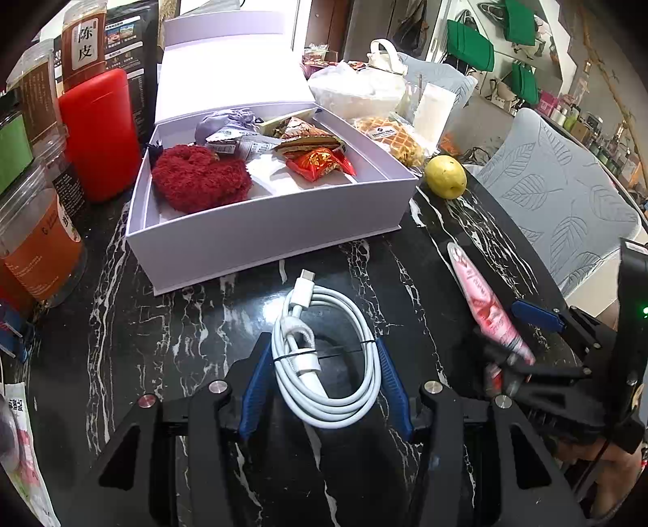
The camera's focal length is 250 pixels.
<question>How far does the packet @ 486,308 lie from the point of view of this shot (mm)?</question>
<answer>165 millimetres</answer>
<question>Find which of the open lavender box @ 263,230 and the waffle pack @ 393,136 lies farther from the camera.</question>
<answer>The waffle pack</answer>
<question>Which is nearest the camera out of the yellow fruit @ 445,176 and the point at 403,114?</question>
<answer>The yellow fruit @ 445,176</answer>
<question>What's the depth of the black marble table @ 162,324 in this frame (mm)?</question>
<answer>142 millimetres</answer>
<question>When you look at this picture and think about how far things are from the camera, which would you say is nearer, the point at 496,160 or the point at 282,148?</question>
<answer>The point at 282,148</answer>
